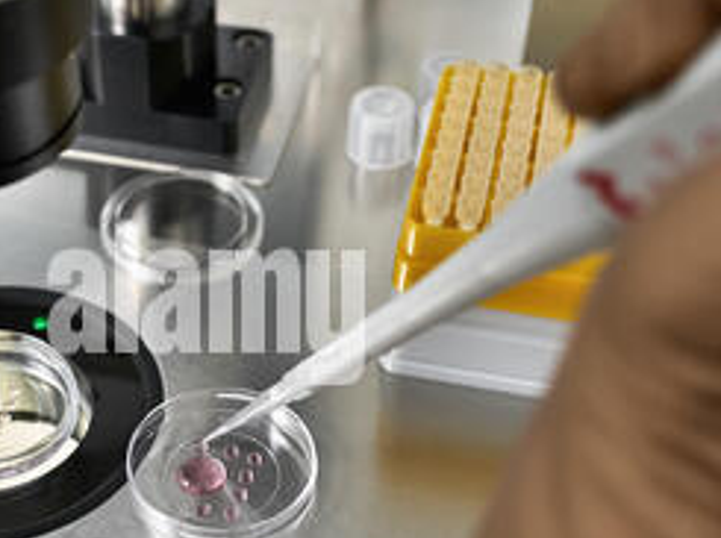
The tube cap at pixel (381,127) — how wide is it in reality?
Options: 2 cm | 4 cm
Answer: 2 cm
